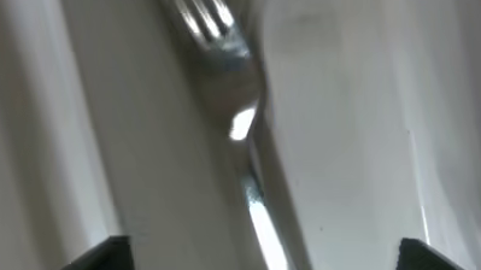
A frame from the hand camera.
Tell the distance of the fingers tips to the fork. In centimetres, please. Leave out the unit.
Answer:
7.6
